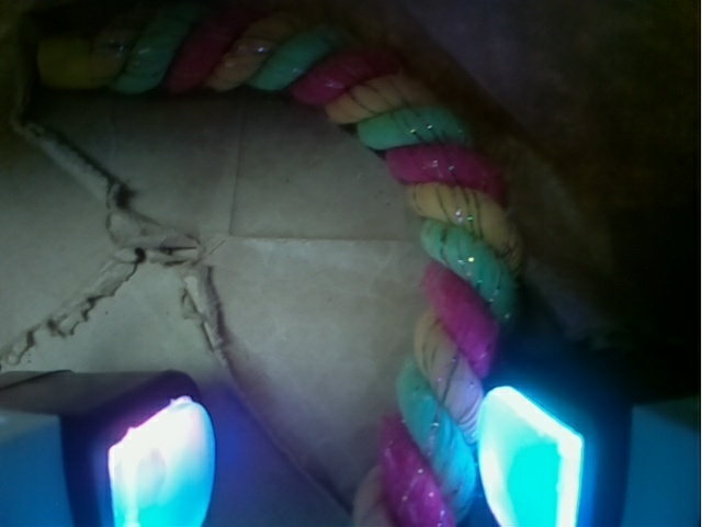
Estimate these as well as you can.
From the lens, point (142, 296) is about 8.0 centimetres away.
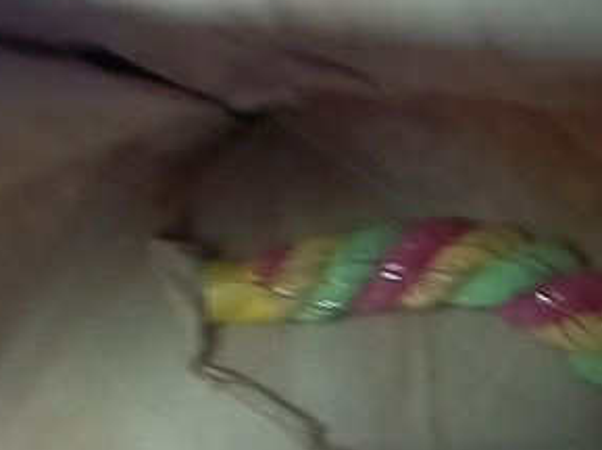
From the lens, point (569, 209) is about 15.0 centimetres away.
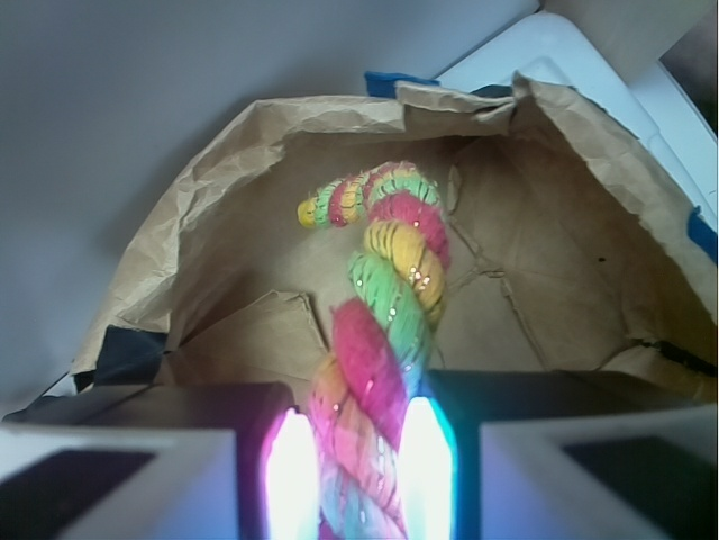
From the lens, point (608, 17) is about 17.3 centimetres away.
